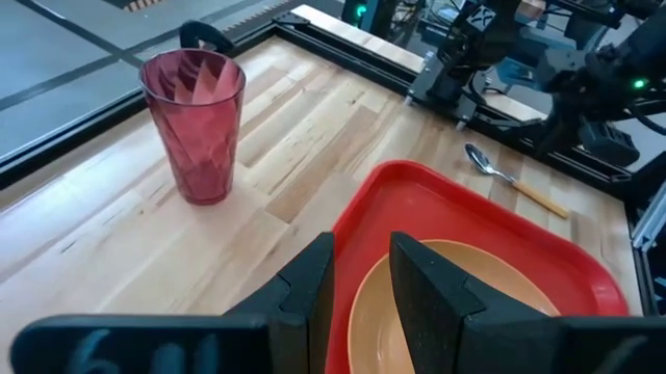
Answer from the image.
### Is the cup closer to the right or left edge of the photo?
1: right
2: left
2

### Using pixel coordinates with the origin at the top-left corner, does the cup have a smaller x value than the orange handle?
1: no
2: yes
2

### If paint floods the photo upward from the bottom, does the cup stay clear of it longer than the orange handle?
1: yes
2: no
1

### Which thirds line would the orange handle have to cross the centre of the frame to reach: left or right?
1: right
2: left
2

